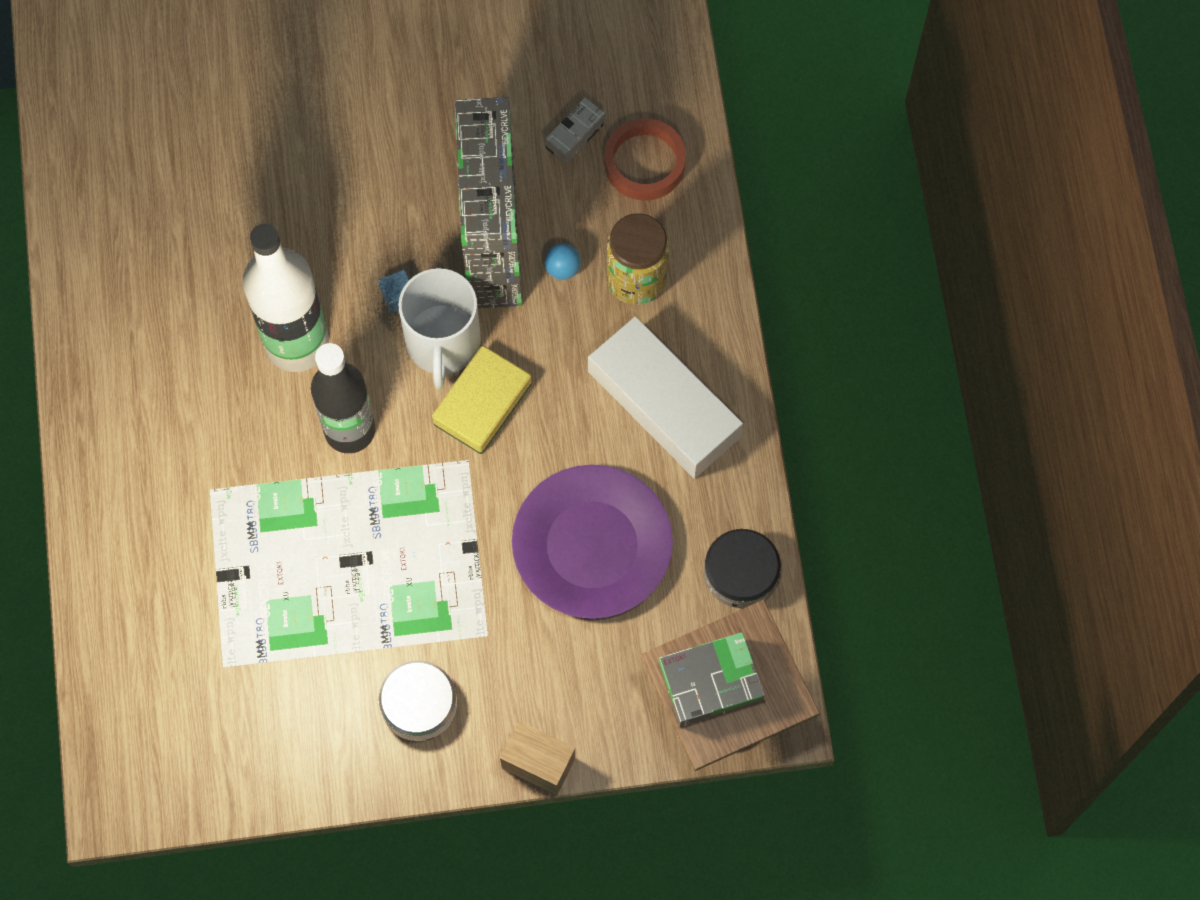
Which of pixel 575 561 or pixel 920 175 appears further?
pixel 920 175

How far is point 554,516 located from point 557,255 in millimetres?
309

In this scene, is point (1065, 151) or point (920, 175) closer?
point (1065, 151)

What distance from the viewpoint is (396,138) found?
3025 mm

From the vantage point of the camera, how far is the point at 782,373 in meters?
3.638

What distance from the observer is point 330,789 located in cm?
276.7

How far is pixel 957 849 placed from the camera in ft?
11.196

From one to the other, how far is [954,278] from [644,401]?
861 mm

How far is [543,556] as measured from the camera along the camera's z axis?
2.847m

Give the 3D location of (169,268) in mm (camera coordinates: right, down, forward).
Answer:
(-507, -214, 2970)

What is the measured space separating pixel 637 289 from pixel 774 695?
519 millimetres

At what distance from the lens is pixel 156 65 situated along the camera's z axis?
10.029ft

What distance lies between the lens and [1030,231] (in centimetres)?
305.8

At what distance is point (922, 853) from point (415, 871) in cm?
68.6

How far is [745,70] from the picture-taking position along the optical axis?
3.798 metres

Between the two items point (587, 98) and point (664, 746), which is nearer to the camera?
point (664, 746)

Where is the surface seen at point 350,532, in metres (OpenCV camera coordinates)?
(-0.283, 0.094, 2.863)

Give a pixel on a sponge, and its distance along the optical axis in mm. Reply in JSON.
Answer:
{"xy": [481, 399], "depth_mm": 2883}
